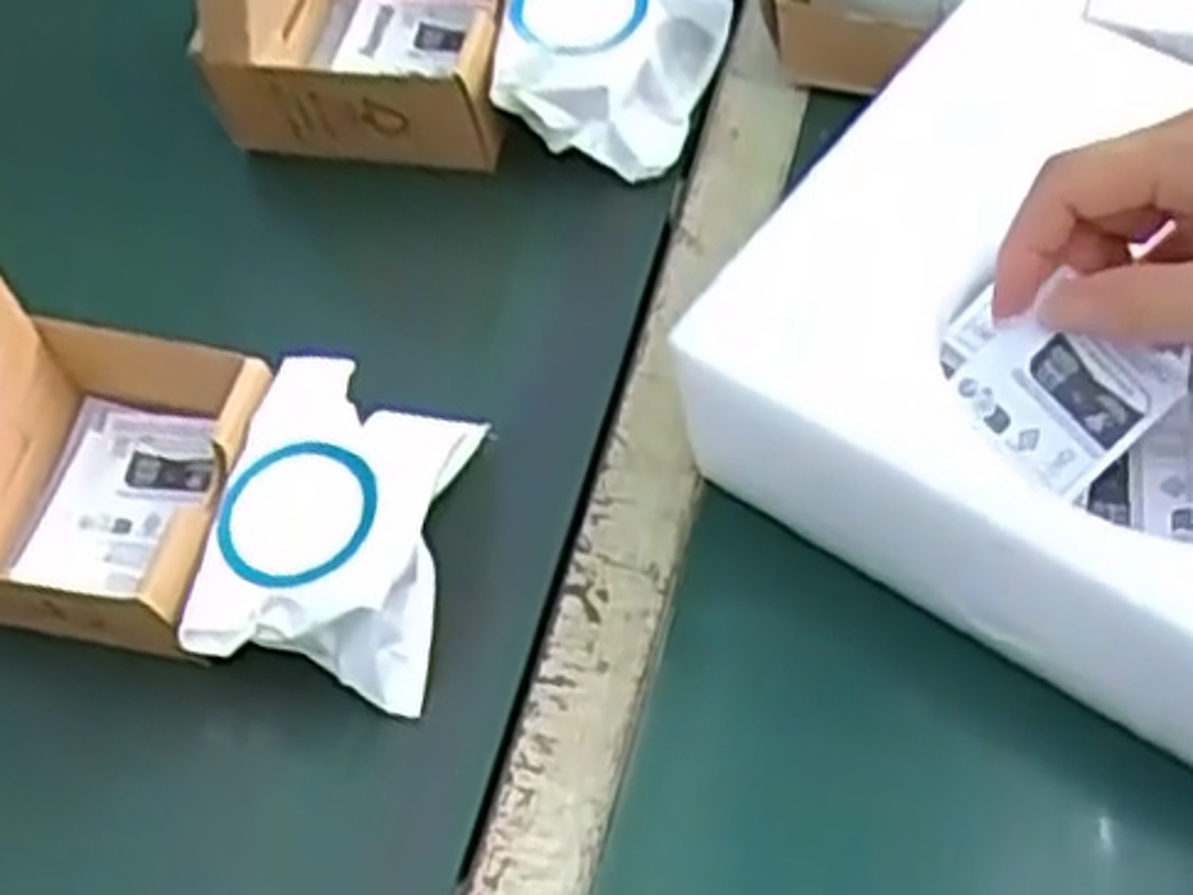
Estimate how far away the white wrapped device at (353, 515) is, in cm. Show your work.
Endpoints: (317, 356), (223, 660)
Physical size ≈ 10.9 cm
Size in pixels = √((317 − 223)² + (660 − 356)²) = 318 px
Focal length ≈ 1440 px
Distance from the camera = focal length × physical size ÷ size in pixels = 1440 × 10.9 ÷ 318 = 49.4 cm
